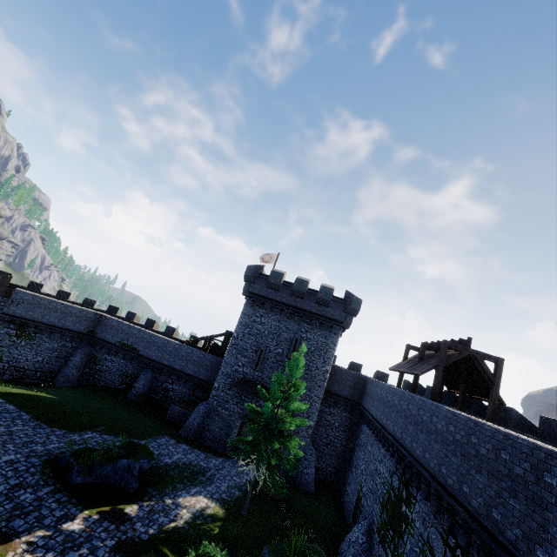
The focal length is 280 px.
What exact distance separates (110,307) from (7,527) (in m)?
29.2

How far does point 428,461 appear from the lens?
1151cm

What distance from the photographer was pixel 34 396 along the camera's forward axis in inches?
880

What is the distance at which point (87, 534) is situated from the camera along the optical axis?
1193 cm

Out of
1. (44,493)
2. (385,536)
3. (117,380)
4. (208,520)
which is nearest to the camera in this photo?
(44,493)

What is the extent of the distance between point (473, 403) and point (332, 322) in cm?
1201

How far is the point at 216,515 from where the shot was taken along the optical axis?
15992 mm

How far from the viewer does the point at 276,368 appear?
2616 cm

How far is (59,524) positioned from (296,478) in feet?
55.5

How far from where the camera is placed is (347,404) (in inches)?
1066

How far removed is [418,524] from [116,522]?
44.6ft

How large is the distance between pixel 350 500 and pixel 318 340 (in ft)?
41.3

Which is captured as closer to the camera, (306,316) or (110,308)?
(306,316)

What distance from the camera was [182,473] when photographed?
19.3 metres

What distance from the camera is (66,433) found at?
728 inches

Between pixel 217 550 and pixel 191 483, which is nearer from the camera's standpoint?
pixel 217 550

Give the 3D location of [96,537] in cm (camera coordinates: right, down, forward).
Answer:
(-783, 1111, 1195)

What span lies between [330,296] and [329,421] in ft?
40.3

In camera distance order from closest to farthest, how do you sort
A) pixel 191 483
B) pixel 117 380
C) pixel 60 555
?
pixel 60 555 < pixel 191 483 < pixel 117 380

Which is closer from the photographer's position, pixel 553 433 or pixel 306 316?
pixel 553 433

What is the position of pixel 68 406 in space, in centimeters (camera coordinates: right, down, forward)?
(-1697, 1029, 2248)

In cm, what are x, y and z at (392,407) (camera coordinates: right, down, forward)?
(719, 812, 1750)

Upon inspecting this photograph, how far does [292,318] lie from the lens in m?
27.2
